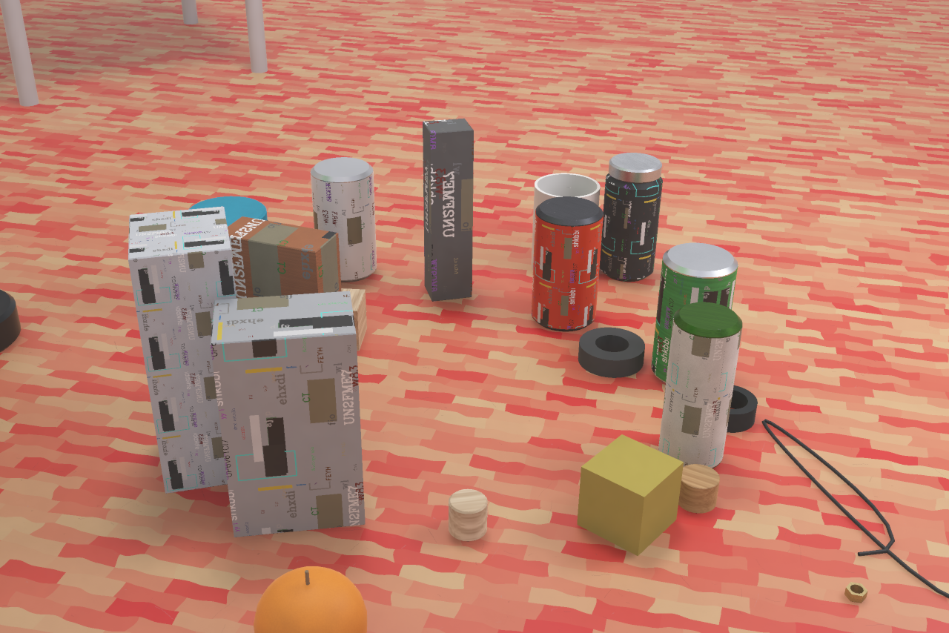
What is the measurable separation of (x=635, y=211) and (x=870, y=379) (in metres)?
0.291

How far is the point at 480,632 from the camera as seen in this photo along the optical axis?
72.9cm

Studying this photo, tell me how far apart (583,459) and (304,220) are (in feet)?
1.858

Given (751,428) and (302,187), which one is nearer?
(751,428)

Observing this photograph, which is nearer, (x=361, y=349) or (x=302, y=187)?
(x=361, y=349)

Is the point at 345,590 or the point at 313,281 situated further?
the point at 313,281

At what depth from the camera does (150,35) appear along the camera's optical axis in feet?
6.779

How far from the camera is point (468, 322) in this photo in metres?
1.103

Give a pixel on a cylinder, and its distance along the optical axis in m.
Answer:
(698, 488), 0.829 m

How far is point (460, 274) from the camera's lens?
113.2cm

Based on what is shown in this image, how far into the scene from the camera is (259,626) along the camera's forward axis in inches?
26.32

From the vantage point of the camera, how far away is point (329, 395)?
76.3 cm

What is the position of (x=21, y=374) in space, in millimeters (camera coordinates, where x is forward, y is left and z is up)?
(1006, 421, -54)

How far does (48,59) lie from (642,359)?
1371mm

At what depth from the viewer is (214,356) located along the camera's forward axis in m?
0.733

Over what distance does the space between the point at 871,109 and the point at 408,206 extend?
82.3 cm

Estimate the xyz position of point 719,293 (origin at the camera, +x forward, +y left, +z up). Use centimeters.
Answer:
(94.6, -21.4, 2.0)

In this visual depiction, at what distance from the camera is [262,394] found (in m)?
0.754
